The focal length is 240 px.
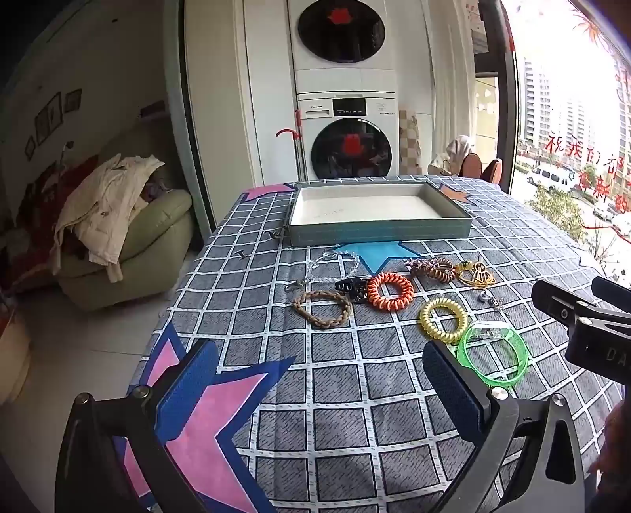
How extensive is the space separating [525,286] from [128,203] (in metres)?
1.342

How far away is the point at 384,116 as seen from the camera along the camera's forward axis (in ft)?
4.160

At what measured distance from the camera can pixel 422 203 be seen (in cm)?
48.3

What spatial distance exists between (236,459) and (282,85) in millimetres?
1553

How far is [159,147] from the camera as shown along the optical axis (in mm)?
1085

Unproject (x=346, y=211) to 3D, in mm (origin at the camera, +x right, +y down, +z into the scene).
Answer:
(58, -86, 459)

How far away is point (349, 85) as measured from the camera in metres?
1.161

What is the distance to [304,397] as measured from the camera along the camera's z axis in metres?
0.168

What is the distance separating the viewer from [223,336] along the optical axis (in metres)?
0.234

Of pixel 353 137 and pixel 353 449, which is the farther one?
pixel 353 137

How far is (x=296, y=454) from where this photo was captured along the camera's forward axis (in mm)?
127

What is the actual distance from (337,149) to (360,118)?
242 mm

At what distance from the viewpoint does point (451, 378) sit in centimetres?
7.3

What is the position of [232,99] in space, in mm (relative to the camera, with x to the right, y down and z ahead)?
(-390, -746, 937)

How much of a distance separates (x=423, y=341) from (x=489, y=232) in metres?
0.299

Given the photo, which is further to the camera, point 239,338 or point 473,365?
point 239,338

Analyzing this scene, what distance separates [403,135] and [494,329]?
60.16 inches

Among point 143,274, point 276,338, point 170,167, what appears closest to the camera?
point 276,338

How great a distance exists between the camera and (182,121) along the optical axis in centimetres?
95.8

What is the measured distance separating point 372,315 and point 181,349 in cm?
20.5

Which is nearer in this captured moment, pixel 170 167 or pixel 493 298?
pixel 493 298

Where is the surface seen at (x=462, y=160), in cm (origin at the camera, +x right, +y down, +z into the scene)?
(72.8, -49.3, 99.9)

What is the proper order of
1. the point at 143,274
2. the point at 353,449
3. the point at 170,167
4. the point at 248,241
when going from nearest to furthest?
1. the point at 353,449
2. the point at 248,241
3. the point at 143,274
4. the point at 170,167
